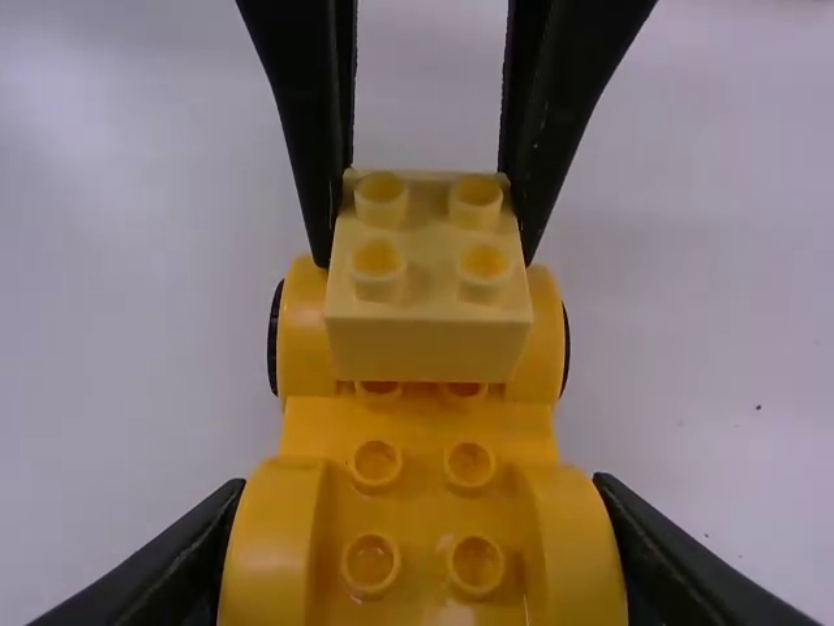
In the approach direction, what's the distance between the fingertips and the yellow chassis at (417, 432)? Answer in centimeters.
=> 0.6 cm
